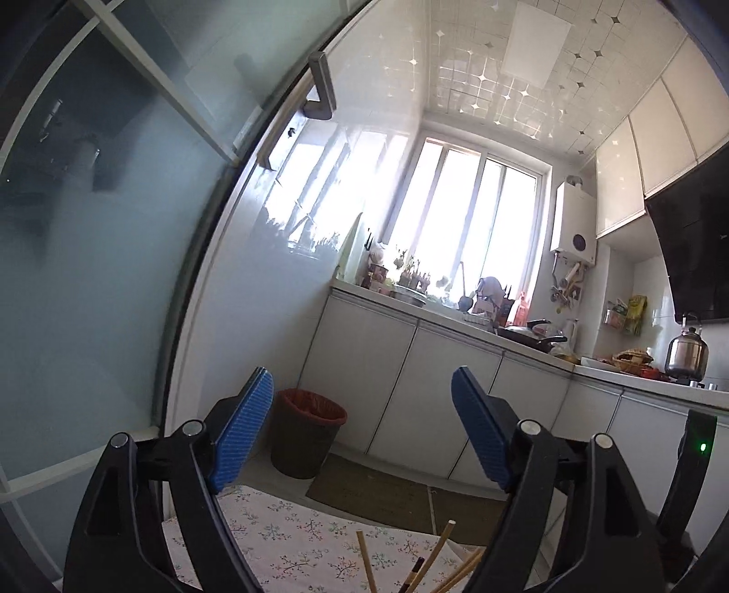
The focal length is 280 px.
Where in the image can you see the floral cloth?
(291, 542)

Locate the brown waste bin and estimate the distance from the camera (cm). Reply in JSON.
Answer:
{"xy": [307, 437], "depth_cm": 91.4}

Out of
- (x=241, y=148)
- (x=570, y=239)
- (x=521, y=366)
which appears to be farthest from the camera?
(x=570, y=239)

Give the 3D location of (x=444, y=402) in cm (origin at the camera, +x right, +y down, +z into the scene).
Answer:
(34.4, 44.6, 111.8)

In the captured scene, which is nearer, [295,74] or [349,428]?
[295,74]

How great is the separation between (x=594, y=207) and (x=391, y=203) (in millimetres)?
1515

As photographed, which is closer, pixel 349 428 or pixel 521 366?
pixel 521 366

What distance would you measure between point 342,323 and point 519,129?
1884 millimetres

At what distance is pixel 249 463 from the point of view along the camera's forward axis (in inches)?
34.69

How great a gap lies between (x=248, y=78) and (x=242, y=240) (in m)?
0.225

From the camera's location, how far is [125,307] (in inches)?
8.42

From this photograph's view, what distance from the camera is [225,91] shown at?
0.737 ft

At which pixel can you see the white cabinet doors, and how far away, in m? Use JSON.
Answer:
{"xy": [401, 383], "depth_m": 1.153}

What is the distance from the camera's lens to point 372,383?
46.22 inches

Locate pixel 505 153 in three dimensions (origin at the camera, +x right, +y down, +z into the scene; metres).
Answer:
(1.120, -1.140, 1.810)

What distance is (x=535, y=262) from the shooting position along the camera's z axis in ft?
5.486

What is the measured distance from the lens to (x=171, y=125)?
0.613ft

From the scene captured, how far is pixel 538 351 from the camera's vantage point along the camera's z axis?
1063 millimetres

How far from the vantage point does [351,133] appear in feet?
2.707

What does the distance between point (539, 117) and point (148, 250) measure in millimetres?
2159
